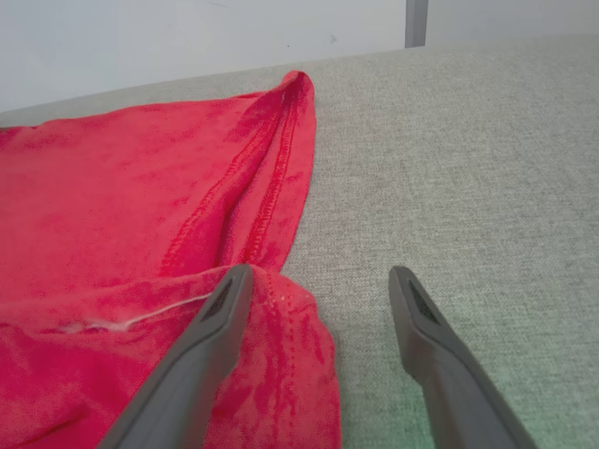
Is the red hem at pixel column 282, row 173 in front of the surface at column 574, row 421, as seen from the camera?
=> no
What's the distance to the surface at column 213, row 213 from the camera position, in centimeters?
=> About 14.9 centimeters from the camera.
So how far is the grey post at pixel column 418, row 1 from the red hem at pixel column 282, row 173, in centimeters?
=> It's about 43.1 centimeters.
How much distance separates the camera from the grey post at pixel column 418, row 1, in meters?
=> Somewhere near 0.451 meters.
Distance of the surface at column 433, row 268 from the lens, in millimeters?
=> It's 127 millimeters away.
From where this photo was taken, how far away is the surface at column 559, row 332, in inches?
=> The depth is 4.2 inches.
